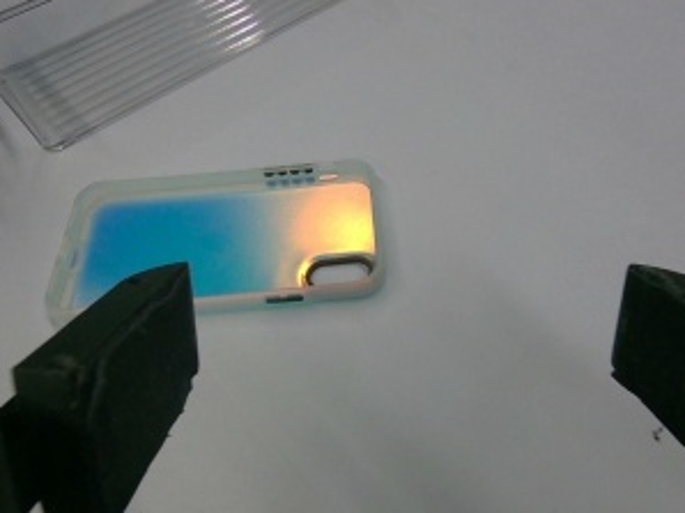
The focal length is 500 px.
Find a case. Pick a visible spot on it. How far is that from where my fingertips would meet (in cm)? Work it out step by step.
Where the fingertips would meet: pixel (399, 283), depth ≈ 11.2 cm
Case: pixel (270, 231), depth ≈ 23.4 cm
Forward = object depth - fingertip depth = 23.4 - 11.2 = 12.2 cm
Right of the fingertips ≈ -5.1 cm
Down from the fingertips ≈ -1.7 cm
Total distance = √(forward² + right² + down²) = √(12.2² + (-5.1)² + (-1.7)²) = 13.3 cm
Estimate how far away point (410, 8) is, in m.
0.327
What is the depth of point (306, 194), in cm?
24.5
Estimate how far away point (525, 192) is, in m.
0.238
